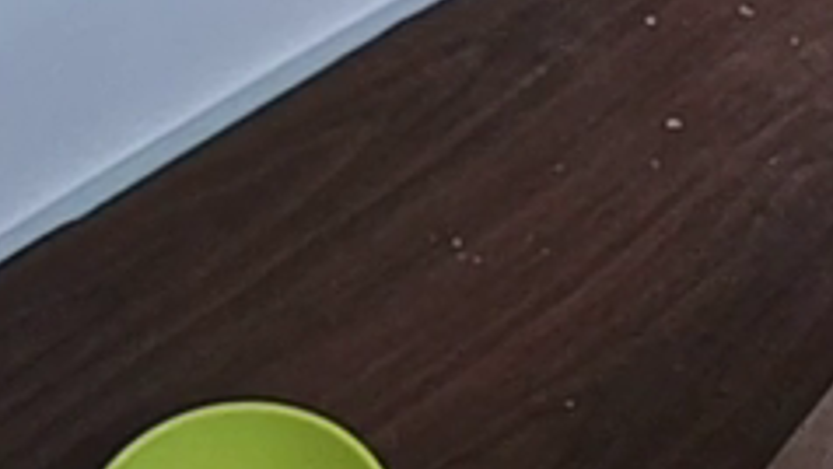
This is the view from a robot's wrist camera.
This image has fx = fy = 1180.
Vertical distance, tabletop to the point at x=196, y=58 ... 2.3 centimetres
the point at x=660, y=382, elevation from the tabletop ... 0.0 centimetres
